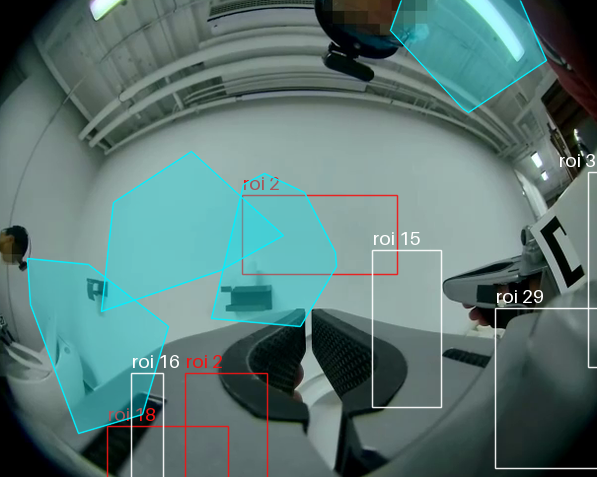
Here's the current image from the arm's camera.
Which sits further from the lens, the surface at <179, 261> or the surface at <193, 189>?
The surface at <193, 189>

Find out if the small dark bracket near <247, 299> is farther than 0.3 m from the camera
Yes

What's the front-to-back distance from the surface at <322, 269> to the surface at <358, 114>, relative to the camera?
0.348 m

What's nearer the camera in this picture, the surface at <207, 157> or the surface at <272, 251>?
The surface at <272, 251>

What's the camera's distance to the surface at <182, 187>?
0.667 m

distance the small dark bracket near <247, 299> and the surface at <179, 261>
0.359 m

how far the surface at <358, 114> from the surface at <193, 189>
1.266 m

